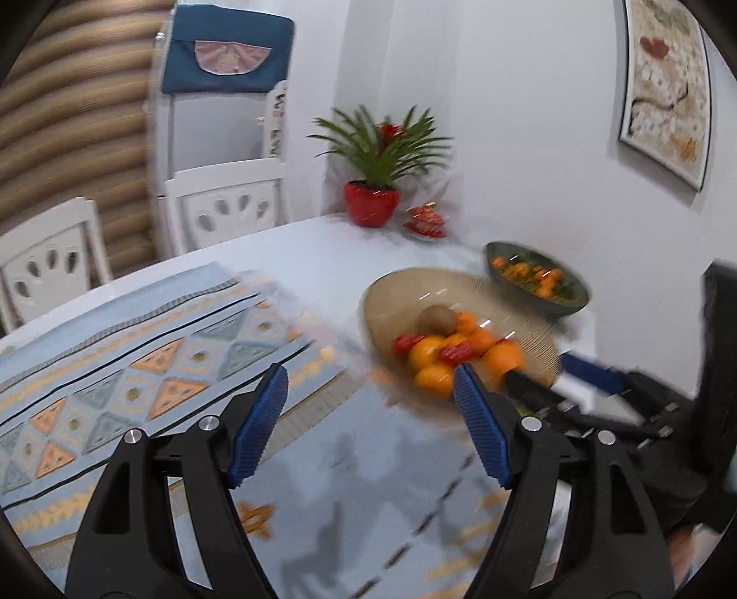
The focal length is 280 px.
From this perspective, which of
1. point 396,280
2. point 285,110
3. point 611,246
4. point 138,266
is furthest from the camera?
point 138,266

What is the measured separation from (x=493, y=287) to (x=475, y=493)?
0.32 metres

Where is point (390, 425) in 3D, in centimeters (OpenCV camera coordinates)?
(2.2, 13.0, 26.4)

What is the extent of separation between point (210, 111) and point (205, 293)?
2.903ft

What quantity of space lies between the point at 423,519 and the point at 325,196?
2.590 feet

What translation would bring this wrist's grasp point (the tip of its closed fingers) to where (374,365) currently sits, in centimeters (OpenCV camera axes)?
(0.8, 5.0, 20.7)

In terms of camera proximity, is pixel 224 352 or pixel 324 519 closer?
pixel 324 519

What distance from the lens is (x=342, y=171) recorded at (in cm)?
78.0

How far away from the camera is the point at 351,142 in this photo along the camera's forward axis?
2.028 ft

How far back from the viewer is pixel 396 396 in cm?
29.6

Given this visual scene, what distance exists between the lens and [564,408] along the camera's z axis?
0.333 ft

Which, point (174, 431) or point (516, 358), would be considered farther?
point (516, 358)

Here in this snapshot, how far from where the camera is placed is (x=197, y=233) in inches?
23.65

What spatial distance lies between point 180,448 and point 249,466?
2.2 centimetres

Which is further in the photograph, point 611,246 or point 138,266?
point 138,266

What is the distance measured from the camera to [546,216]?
23.02 inches

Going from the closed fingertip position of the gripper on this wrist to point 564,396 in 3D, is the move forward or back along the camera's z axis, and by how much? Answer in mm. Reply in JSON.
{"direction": "back", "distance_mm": 19}

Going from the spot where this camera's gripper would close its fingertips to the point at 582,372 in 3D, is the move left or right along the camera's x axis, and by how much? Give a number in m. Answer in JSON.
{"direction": "right", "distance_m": 0.156}

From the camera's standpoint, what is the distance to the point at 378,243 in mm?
680

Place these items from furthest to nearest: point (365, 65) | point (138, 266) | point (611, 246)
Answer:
point (138, 266), point (365, 65), point (611, 246)

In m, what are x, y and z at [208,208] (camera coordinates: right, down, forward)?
(-0.401, -0.218, 0.610)

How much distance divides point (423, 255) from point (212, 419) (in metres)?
0.63

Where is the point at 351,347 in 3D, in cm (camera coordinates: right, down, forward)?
(-2.2, 6.6, 36.2)

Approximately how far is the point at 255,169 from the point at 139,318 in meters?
0.51

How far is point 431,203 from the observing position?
706mm

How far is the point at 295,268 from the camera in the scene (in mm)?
524

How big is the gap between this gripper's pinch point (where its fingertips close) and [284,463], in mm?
161
